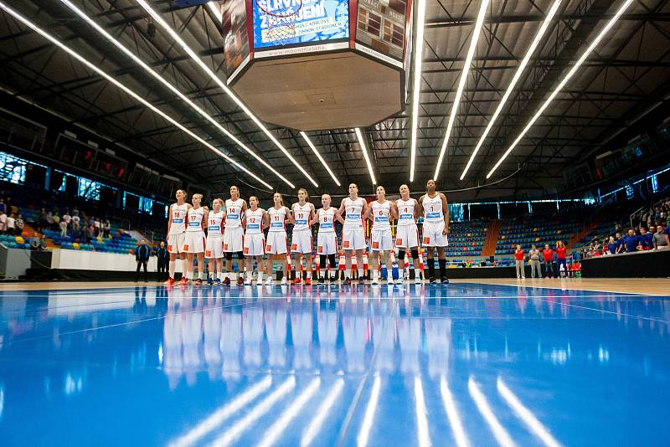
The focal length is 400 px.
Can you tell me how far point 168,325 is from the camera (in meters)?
1.68

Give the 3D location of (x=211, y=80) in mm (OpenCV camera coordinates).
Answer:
(-4517, -5221, 14523)

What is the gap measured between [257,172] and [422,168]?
10.5 m

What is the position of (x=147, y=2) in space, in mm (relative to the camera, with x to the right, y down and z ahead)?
(-3726, -4409, 7906)

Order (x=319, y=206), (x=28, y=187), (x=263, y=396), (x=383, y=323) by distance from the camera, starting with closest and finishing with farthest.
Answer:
(x=263, y=396) → (x=383, y=323) → (x=28, y=187) → (x=319, y=206)

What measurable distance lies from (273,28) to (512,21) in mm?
7053

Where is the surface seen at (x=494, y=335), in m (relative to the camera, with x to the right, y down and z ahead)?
(0.54, 0.38, 1.35)

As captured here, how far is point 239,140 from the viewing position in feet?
56.2

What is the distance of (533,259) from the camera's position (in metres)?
15.1

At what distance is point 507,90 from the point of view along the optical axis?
1224cm

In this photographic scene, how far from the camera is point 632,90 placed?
15.9 metres

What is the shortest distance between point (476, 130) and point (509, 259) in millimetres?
8593

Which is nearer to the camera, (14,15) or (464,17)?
(14,15)

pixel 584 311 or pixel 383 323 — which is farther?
pixel 584 311

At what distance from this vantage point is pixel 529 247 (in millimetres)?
25328

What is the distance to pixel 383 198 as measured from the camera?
7.05 meters

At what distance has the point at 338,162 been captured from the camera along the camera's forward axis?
2417 centimetres

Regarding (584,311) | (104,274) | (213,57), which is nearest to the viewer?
(584,311)

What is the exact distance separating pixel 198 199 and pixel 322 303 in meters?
4.76

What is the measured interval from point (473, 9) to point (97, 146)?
1758 cm

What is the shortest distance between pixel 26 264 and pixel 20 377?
13040 mm

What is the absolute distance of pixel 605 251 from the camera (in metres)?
15.5

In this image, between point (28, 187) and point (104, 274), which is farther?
point (28, 187)
